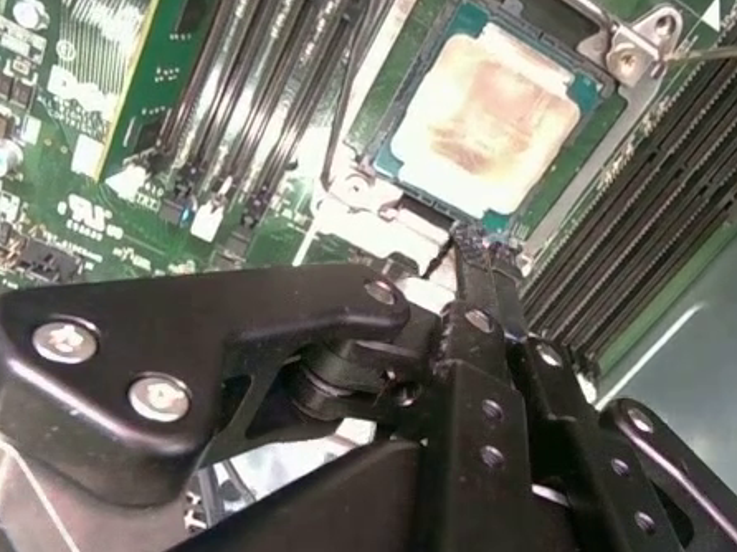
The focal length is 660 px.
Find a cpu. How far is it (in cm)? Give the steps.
Pixel: (489, 114)
Edge pixels: (440, 199), (532, 49)
Size in the image = sqrt((532 - 440)^2 + (199 - 49)^2) = 176 px
Physical size ≈ 4.8 cm
Depth = focal length * physical size / size in the image = 660 * 4.8 / 176 = 18.0 cm
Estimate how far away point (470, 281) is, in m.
0.145
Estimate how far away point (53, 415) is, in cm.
6.3
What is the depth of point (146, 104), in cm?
16.4
